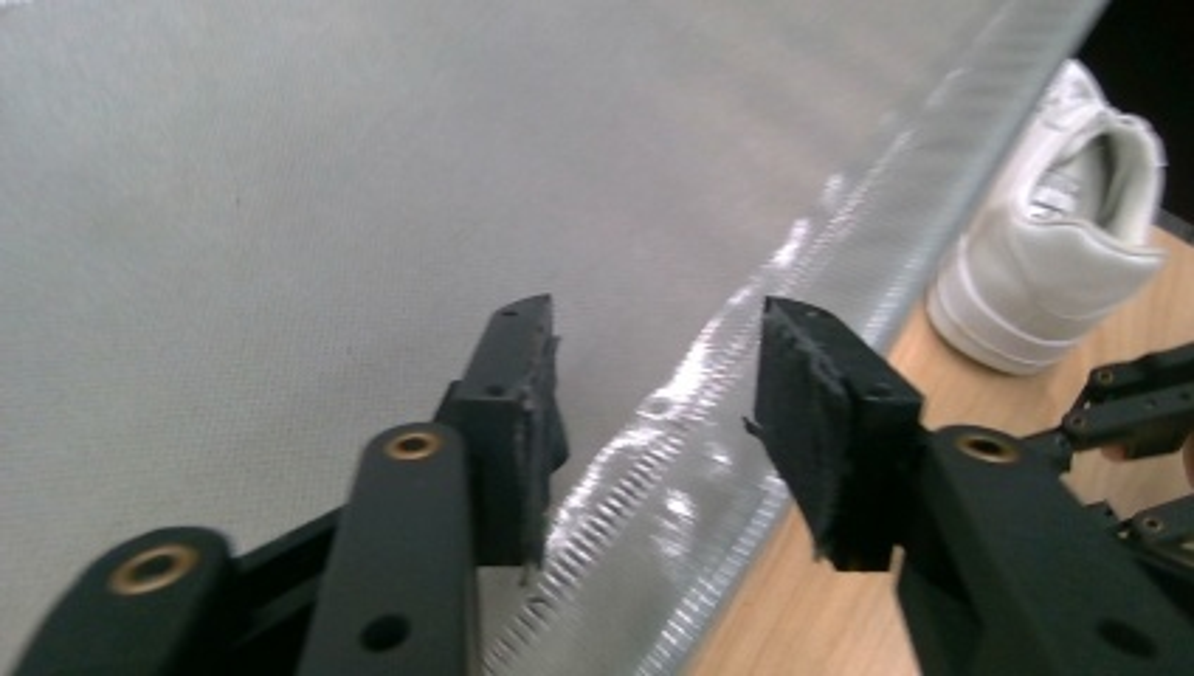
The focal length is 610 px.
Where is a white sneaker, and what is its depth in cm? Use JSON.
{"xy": [1054, 260], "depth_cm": 30.6}
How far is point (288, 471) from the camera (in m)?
0.122
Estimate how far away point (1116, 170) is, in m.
0.361
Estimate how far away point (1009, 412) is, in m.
0.360
